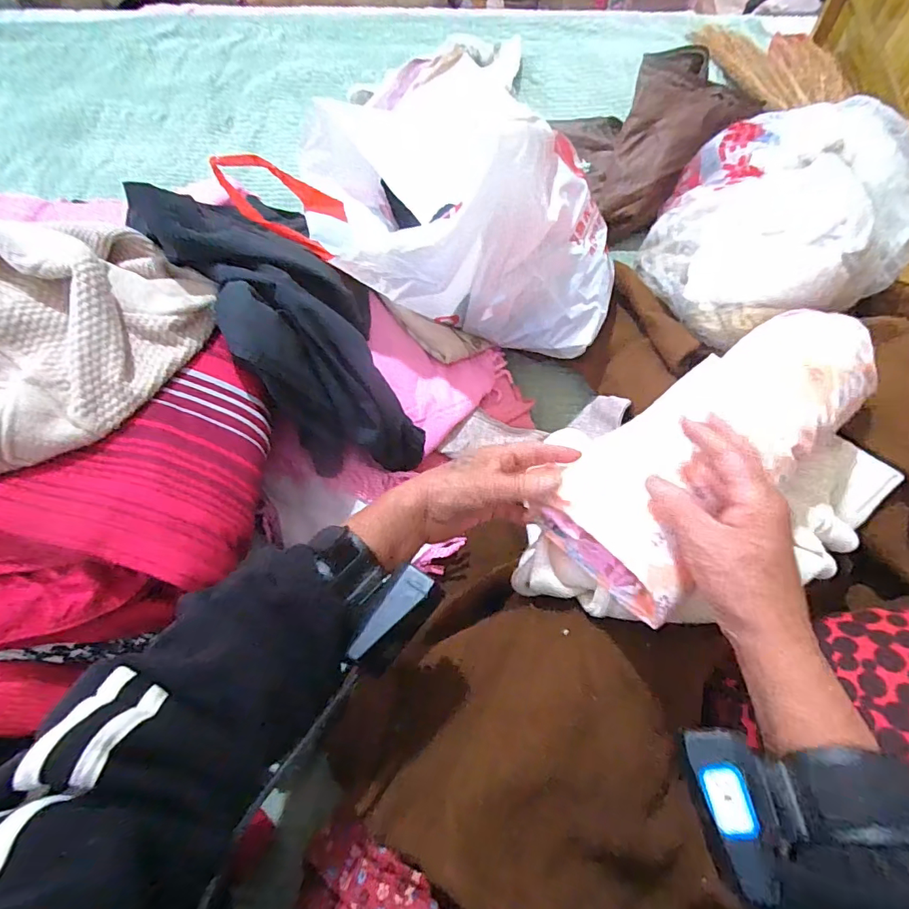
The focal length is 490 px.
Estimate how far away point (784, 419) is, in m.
0.362
